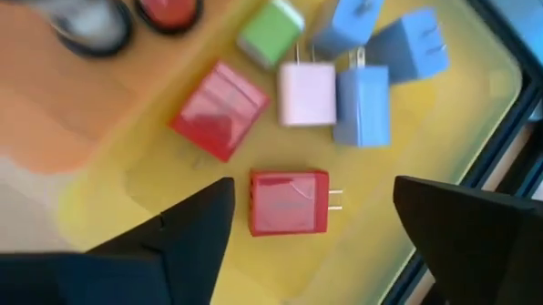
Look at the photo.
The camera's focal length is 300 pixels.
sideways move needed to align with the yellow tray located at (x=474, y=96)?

It's 16.6 centimetres right.

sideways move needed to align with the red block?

It's 1.3 centimetres left.

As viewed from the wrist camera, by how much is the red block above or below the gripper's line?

Nudge it 5.8 centimetres down.

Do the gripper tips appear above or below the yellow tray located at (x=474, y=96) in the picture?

The gripper tips appear below the yellow tray located at (x=474, y=96) in the picture.

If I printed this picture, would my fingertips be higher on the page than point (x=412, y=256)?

Yes.

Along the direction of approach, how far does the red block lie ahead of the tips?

The red block is 8.4 centimetres ahead.

